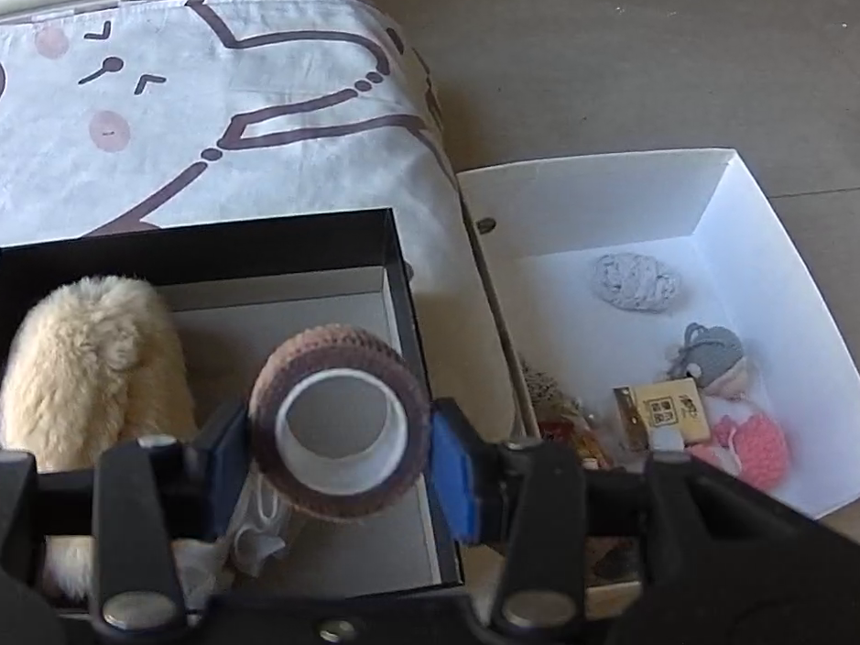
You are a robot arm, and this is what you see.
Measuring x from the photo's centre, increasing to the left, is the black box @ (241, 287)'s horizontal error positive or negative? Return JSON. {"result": "positive"}
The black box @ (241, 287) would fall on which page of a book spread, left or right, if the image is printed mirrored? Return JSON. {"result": "right"}
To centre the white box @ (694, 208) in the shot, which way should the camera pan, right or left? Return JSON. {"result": "right"}
